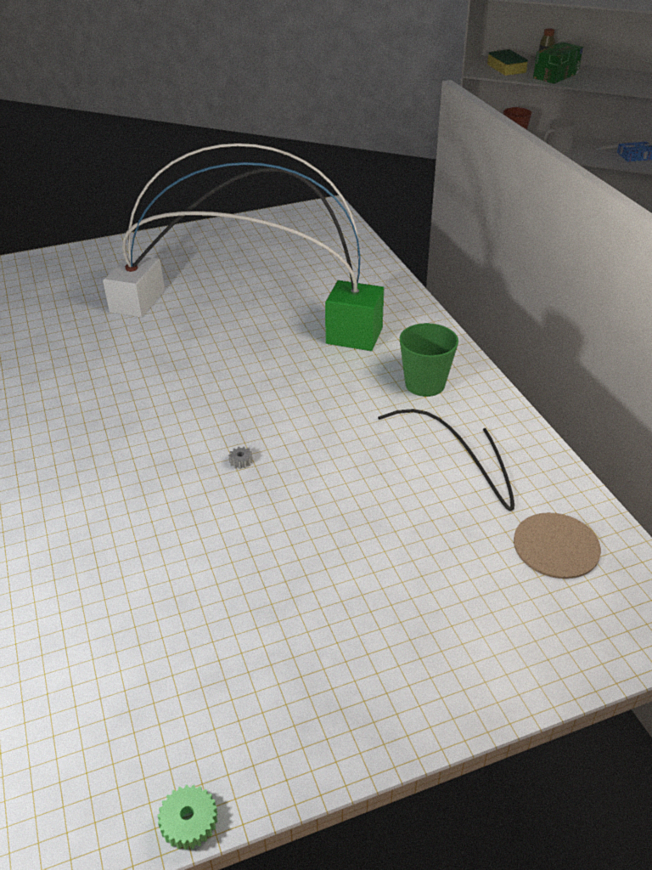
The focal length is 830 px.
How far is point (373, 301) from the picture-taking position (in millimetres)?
1277

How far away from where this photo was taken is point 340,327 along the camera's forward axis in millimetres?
1302

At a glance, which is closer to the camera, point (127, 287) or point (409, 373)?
point (409, 373)

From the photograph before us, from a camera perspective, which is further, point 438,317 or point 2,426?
point 438,317

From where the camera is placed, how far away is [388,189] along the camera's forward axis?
332.0 cm

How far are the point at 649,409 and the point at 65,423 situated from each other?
89.4 centimetres

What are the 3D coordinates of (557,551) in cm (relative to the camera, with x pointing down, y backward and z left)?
(14.0, -99.3, -27.7)

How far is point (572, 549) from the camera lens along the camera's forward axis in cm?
99.6

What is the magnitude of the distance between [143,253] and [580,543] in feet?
2.717

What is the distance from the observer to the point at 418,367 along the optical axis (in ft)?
3.889

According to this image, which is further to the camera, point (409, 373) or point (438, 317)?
point (438, 317)

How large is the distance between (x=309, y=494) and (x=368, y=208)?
7.646ft

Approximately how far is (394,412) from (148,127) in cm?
314.7

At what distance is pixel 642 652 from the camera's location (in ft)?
2.923

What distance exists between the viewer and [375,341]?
1325 millimetres

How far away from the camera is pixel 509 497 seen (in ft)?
3.490

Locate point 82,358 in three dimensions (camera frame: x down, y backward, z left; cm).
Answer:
(-12.1, -131.2, 38.4)

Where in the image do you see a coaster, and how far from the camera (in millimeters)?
(557, 545), 1000 millimeters
